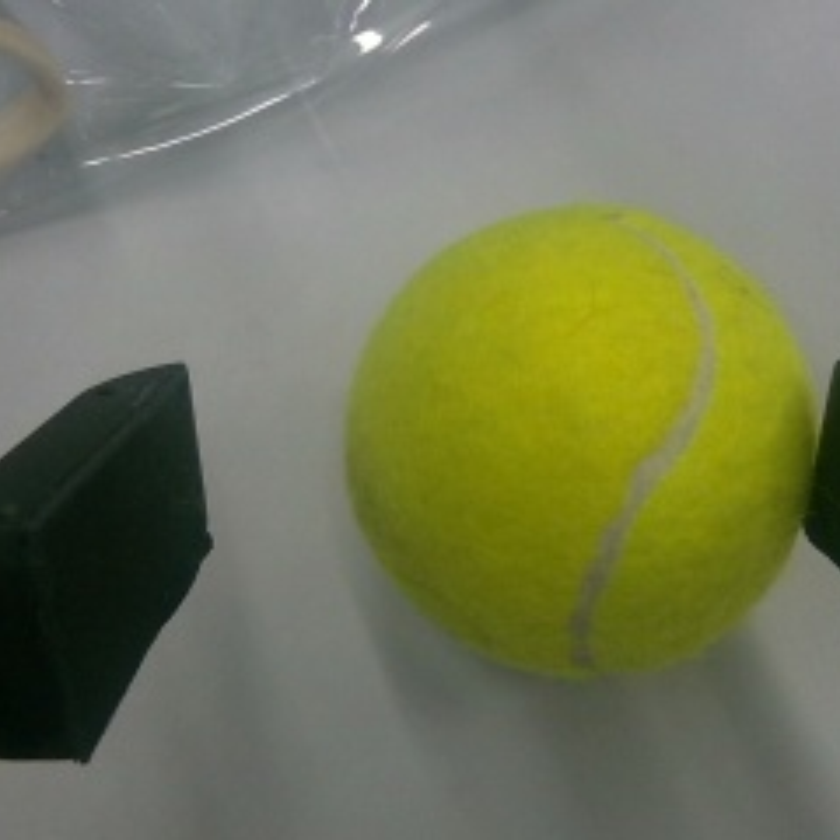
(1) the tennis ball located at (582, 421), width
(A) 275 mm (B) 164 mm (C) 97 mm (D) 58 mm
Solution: D
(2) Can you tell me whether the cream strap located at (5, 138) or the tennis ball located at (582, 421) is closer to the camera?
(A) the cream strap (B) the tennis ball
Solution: B
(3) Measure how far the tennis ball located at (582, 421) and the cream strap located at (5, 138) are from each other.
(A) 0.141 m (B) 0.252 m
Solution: A
